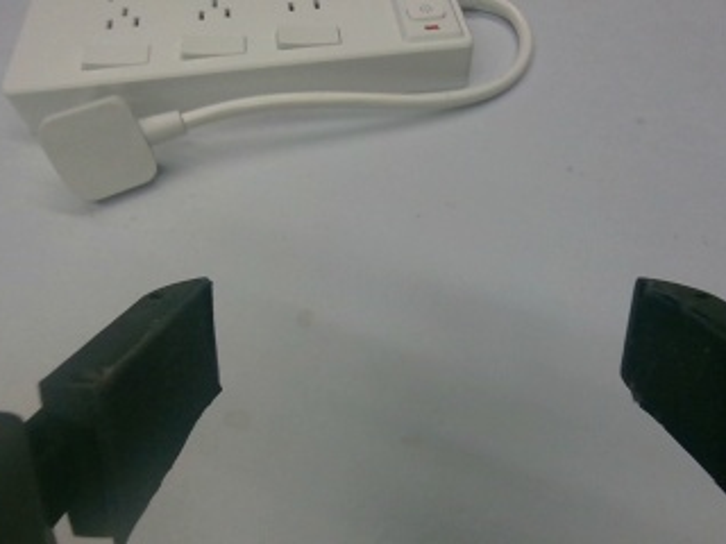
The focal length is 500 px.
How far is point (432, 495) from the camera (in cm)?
15.4
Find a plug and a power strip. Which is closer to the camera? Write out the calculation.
Plug: pixel (96, 141), depth ≈ 19.3 cm
Power strip: pixel (171, 53), depth ≈ 23.4 cm
Comparison: 19.3 < 23.4
Closer: plug
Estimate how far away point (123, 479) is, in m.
0.067
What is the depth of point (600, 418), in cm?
16.6
